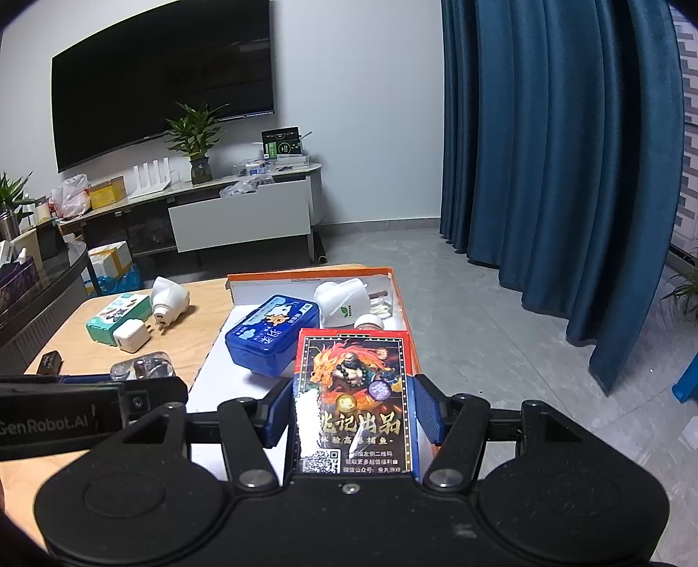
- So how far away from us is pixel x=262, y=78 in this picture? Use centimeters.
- 129.2 centimeters
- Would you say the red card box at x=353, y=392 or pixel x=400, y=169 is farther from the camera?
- pixel x=400, y=169
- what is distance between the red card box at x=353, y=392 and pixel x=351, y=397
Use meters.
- 0.002 meters
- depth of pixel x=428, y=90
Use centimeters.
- 143.6 centimeters
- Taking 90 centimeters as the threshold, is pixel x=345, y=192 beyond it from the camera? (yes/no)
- yes
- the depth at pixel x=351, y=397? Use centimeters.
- 13.4 centimeters
